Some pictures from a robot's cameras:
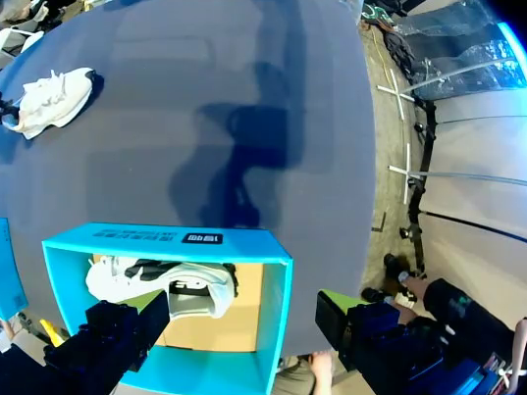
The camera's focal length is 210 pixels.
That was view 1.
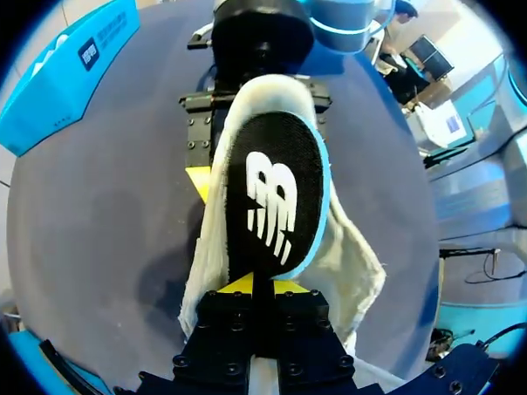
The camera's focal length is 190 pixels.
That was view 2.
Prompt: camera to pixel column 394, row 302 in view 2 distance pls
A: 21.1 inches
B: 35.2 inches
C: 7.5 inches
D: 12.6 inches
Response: C: 7.5 inches

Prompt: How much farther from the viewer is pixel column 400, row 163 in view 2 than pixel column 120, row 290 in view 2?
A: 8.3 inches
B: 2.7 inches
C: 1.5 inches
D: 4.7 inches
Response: D: 4.7 inches

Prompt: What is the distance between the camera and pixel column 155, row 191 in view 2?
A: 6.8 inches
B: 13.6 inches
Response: A: 6.8 inches

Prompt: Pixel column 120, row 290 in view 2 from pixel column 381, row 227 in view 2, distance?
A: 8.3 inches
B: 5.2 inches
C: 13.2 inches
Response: C: 13.2 inches

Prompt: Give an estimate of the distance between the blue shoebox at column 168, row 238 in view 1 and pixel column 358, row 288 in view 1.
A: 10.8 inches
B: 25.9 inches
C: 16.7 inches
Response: C: 16.7 inches

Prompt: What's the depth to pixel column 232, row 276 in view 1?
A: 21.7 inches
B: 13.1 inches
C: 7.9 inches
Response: B: 13.1 inches

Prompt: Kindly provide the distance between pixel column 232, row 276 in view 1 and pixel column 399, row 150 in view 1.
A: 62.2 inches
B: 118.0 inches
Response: A: 62.2 inches

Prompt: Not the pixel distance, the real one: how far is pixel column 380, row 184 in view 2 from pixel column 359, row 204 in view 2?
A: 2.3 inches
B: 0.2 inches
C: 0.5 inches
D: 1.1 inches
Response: A: 2.3 inches

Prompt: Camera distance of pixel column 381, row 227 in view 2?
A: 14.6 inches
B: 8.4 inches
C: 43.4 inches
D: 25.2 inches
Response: B: 8.4 inches

